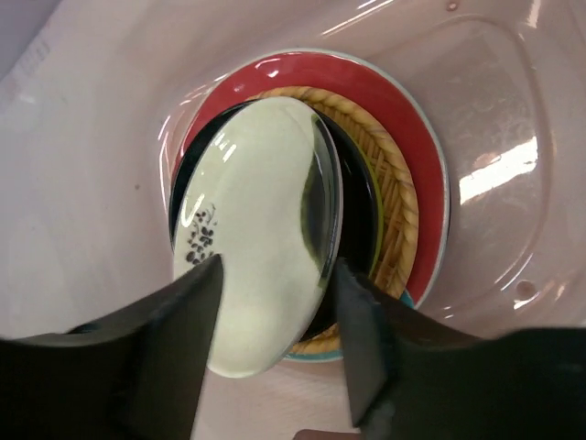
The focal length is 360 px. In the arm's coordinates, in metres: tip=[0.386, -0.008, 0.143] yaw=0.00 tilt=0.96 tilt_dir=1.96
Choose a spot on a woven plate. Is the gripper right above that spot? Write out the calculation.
Woven plate: at (394, 266)
Where the gripper would land: (368, 245)
Gap right in the picture ≈ 0.030 m
Gap up in the picture ≈ -0.007 m
Picture right, in the arm's axes = (cos(yaw), sin(yaw)) = (cos(0.00), sin(0.00)) = (1.000, 0.000)
Picture up, in the arm's axes = (-sin(yaw), cos(yaw)) = (0.000, 1.000)
Move = gap right * picture right + gap up * picture up = 0.030 * (1.000, 0.000) + (-0.007) * (0.000, 1.000) = (0.030, -0.007) m
New position = tip + move = (0.386, -0.008) + (0.030, -0.007) = (0.416, -0.015) m
Length of the move = sqrt(0.030^2 + (-0.007)^2) = 0.031 m
Lined up (within 0.02 m)? 0.031 >= 0.02, so no
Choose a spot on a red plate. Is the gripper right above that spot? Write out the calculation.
Red plate: at (341, 73)
Where the gripper would land: (368, 245)
Gap right in the picture ≈ -0.005 m
Gap up in the picture ≈ 0.109 m
Picture right, in the arm's axes = (cos(yaw), sin(yaw)) = (cos(0.00), sin(0.00)) = (1.000, 0.000)
Picture up, in the arm's axes = (-sin(yaw), cos(yaw)) = (0.000, 1.000)
Move = gap right * picture right + gap up * picture up = -0.005 * (1.000, 0.000) + 0.109 * (0.000, 1.000) = (-0.005, 0.109) m
New position = tip + move = (0.386, -0.008) + (-0.005, 0.109) = (0.381, 0.101) m
Length of the move = sqrt((-0.005)^2 + 0.109^2) = 0.109 m
Lined up (within 0.02 m)? 0.109 >= 0.02, so no
